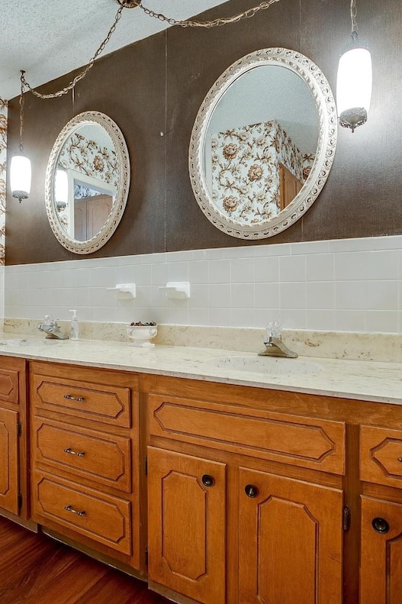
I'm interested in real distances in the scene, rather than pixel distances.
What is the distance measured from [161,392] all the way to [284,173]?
42.7 inches

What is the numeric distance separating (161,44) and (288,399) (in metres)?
1.99

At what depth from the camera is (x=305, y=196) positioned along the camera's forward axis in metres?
1.57

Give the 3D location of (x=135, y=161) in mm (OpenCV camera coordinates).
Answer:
(-376, -803, 2039)

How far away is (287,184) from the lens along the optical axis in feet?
5.29

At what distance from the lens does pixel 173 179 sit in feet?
6.27

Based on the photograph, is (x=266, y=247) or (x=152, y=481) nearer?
(x=152, y=481)

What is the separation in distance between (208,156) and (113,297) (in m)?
0.95

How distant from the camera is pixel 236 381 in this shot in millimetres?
1127

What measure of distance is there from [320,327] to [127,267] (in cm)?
110

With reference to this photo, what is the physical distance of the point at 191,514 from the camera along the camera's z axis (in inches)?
48.5

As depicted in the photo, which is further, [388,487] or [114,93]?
[114,93]

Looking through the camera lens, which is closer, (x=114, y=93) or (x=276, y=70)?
(x=276, y=70)

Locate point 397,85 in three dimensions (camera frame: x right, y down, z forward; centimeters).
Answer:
(77, -85, 144)

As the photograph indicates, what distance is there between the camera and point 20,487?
1.69m

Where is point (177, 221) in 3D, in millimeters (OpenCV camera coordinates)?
(-127, -426, 1907)

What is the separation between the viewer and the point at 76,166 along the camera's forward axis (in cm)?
226

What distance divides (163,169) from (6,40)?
1191 mm

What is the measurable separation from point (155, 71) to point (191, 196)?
0.77 metres

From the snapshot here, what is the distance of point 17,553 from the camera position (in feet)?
5.24

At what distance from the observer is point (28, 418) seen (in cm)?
166

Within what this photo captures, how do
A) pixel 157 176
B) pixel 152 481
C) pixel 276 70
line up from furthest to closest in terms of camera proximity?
pixel 157 176 → pixel 276 70 → pixel 152 481

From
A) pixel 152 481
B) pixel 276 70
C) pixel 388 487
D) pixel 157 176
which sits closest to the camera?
pixel 388 487
